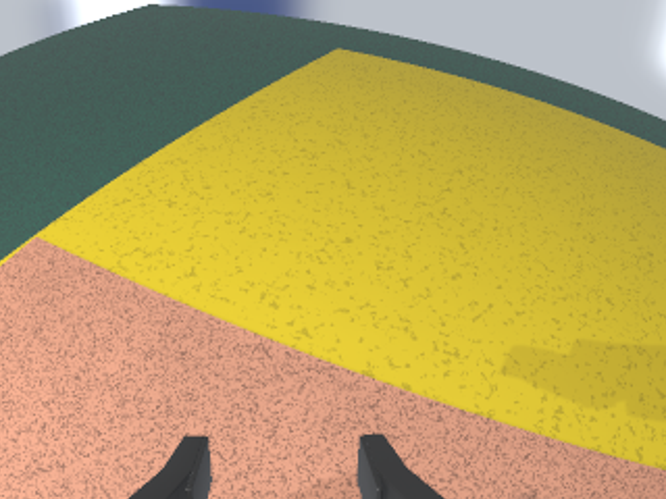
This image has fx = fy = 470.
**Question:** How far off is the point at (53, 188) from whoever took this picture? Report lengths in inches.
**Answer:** 71.9 inches

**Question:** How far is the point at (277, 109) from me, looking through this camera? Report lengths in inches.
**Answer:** 24.2 inches

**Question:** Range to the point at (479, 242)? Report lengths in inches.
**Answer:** 16.7 inches

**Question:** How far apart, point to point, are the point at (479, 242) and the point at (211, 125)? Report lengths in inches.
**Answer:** 13.9 inches

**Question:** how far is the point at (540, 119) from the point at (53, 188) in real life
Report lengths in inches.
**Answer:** 76.7 inches

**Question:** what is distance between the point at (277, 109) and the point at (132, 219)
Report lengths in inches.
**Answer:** 11.4 inches

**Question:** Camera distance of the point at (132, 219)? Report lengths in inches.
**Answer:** 15.9 inches

